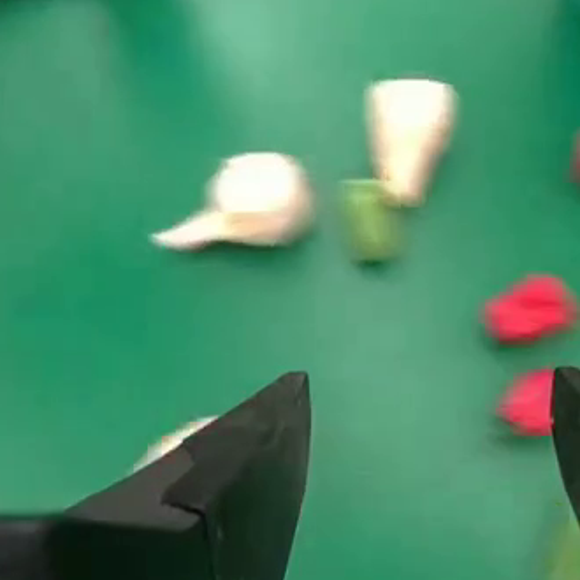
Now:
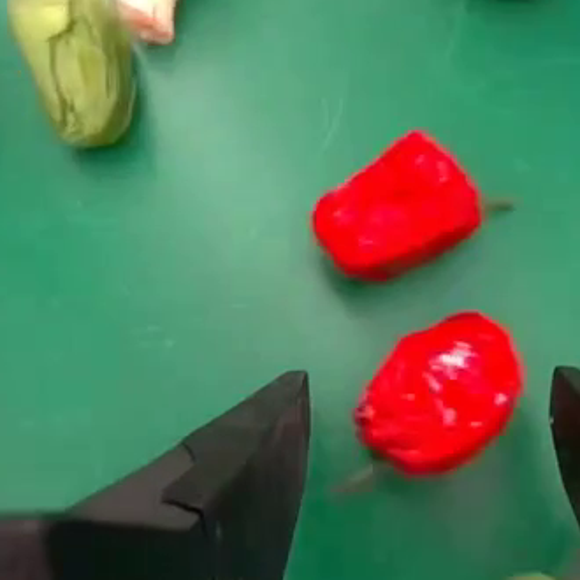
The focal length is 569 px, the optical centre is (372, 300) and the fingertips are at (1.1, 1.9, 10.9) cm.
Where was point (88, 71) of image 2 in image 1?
[381, 226]
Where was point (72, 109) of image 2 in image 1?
[370, 244]
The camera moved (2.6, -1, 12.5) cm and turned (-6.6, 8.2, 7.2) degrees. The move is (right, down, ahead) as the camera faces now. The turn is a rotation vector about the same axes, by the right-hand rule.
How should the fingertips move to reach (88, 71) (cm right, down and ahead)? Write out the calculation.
In image 1: (381, 226)
Lens distortion: small
With the camera's turn undone = (381, 226) rotated by (6.6, -8.2, -7.2) degrees = (285, 162)
Parallax in x = 285 − 88 = 197 px
Pixels from centre = 285 − 372 = -87 px
Depth = (focal length × move right − pixels from centre × move ahead) ÷ parallax = (569 × 2.6 − (-87) × 12.5) ÷ 197 = (1479.4 − (-1087.5)) ÷ 197 = 2566.9 ÷ 197 = 13.0 cm
Right of the camera = (x − centre x) × depth ÷ focal length = (88 − 372) × 13.0 ÷ 569 = -6.5 cm
Down from the camera = (y − centre y) × depth ÷ focal length = (71 − 300) × 13.0 ÷ 569 = -5.2 cm
Offset = (right, down, depth) − fingertips = (-6.5, -5.2, 13.0) − (1.1, 1.9, 10.9) = (-7.6, -7.1, 2.1) cm
Between the fingers? no
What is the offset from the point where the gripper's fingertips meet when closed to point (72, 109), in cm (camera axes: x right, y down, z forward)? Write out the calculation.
In image 1: (370, 244)
Lens distortion: small
With the camera's turn undone = (370, 244) rotated by (6.6, -8.2, -7.2) degrees = (276, 182)
Parallax in x = 276 − 72 = 204 px
Pixels from centre = 276 − 372 = -96 px
Depth = (focal length × move right − pixels from centre × move ahead) ÷ parallax = (569 × 2.6 − (-96) × 12.5) ÷ 204 = (1479.4 − (-1200)) ÷ 204 = 2679.4 ÷ 204 = 13.1 cm
Right of the camera = (x − centre x) × depth ÷ focal length = (72 − 372) × 13.1 ÷ 569 = -6.9 cm
Down from the camera = (y − centre y) × depth ÷ focal length = (109 − 300) × 13.1 ÷ 569 = -4.4 cm
Offset = (right, down, depth) − fingertips = (-6.9, -4.4, 13.1) − (1.1, 1.9, 10.9) = (-8.0, -6.3, 2.2) cm
Between the fingers? no
